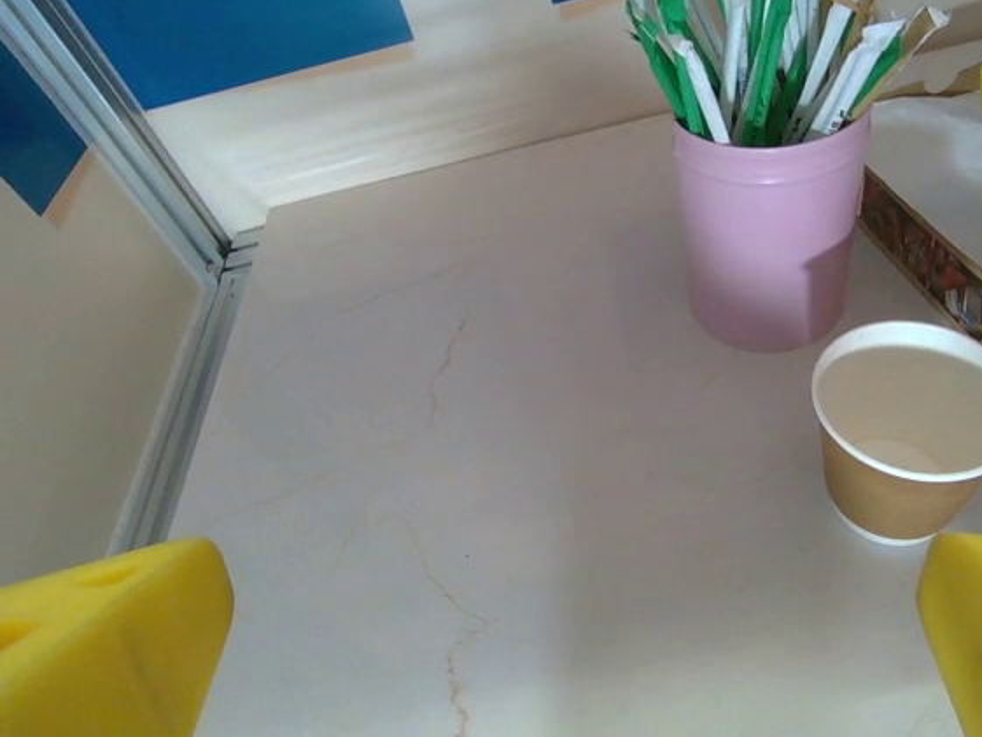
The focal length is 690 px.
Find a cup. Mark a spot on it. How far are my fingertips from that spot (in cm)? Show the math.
Where the fingertips would meet: at (572, 572), depth ≈ 9.4 cm
Cup: at (919, 431), depth ≈ 37.2 cm
Ahead = object depth − fingertip depth = 37.2 − 9.4 = 27.8 cm
Right of the fingertips ≈ 19.4 cm
Down from the fingertips ≈ 2.8 cm
Distance = √(ahead² + right² + down²) = √(27.8² + 19.4² + 2.8²) = 34.0 cm
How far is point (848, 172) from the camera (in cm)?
36.6
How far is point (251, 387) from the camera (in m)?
0.527
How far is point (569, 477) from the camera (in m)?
0.418
